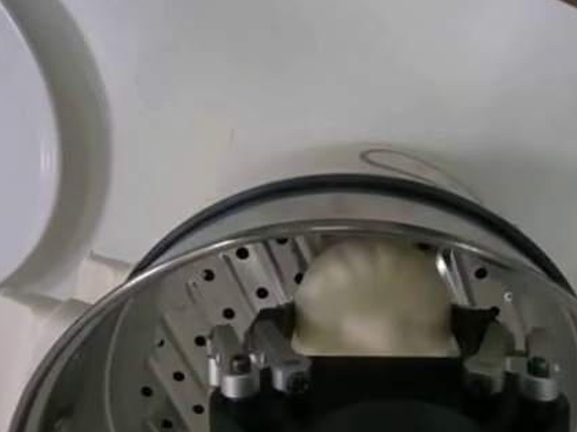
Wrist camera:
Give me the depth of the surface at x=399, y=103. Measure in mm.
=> roughly 349 millimetres
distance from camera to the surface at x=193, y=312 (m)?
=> roughly 0.259 metres
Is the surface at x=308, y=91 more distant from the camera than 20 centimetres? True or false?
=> true
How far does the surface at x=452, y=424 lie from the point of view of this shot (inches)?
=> roughly 5.0 inches
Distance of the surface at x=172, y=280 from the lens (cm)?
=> roughly 25.4 centimetres
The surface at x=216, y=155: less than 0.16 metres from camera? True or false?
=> false
